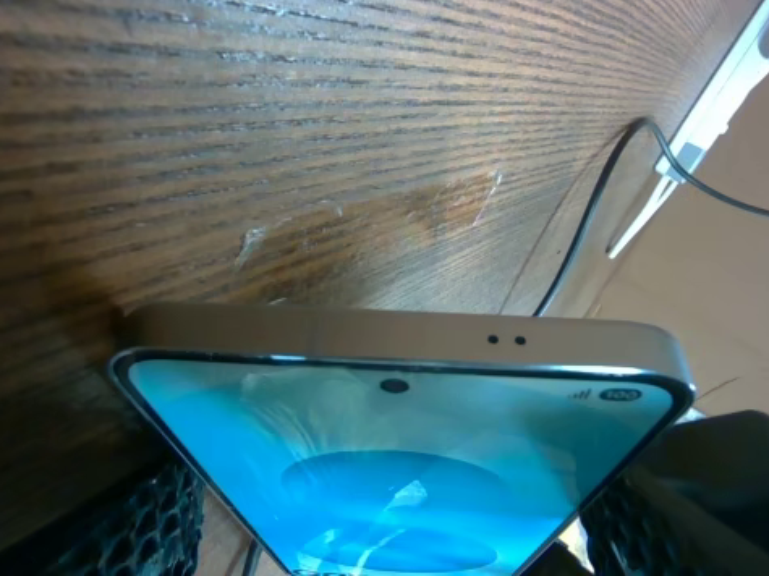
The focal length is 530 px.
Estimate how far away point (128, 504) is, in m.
0.07
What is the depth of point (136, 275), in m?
0.07
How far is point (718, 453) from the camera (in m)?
0.13
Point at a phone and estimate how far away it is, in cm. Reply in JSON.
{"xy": [403, 439], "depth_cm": 7.8}
